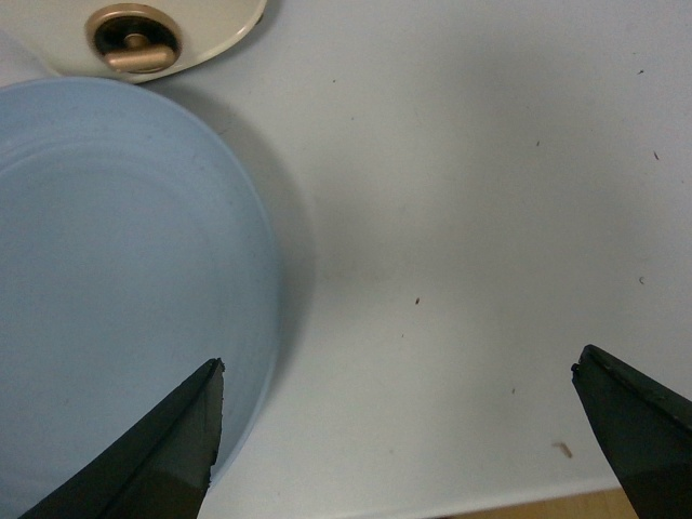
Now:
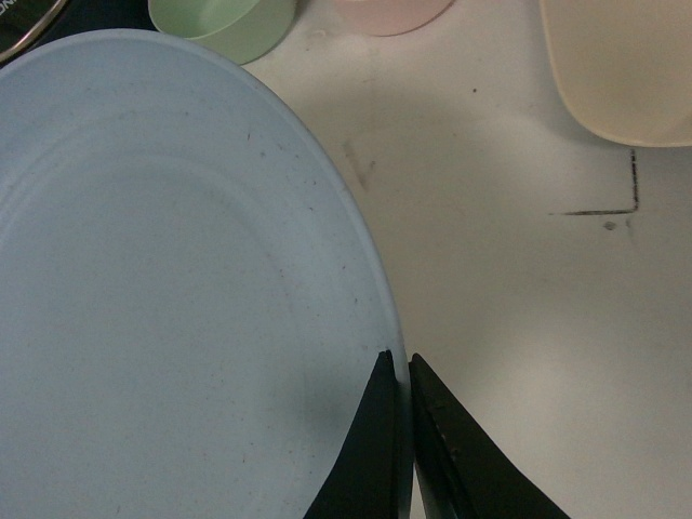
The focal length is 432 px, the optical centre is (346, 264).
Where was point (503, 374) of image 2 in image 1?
[21, 321]
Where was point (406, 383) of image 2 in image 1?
on the gripper
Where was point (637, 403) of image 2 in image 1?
[124, 317]
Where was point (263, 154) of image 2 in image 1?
moved
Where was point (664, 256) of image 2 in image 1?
[140, 188]
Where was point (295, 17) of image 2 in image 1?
out of view
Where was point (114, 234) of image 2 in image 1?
out of view
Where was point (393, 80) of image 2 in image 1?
out of view
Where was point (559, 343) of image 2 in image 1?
[65, 281]
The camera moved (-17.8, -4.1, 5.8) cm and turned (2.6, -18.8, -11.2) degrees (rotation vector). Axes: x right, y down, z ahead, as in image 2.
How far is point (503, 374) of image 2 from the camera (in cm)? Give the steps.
Same point in image 1: (21, 321)
Lens distortion: small
With the camera's turn undone = (21, 321) rotated by (-2.6, 18.8, 11.2) degrees = (197, 288)
Disparity in x = 197 - 503 = -306 px
Pixels from centre = 197 - 346 = -149 px
Depth = (focal length · move right - pixels from centre · move ahead) / disparity = (432 · (-17.8) - (-149) · 5.8) / (-306) = (-7689.6 - (-864.2)) / (-306) = -6825.4 / (-306) = 22.3 cm
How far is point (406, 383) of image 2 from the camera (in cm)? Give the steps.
Same point in image 1: it moves with the camera, so can't triangulate
Depth by eye ≈ 8.9 cm
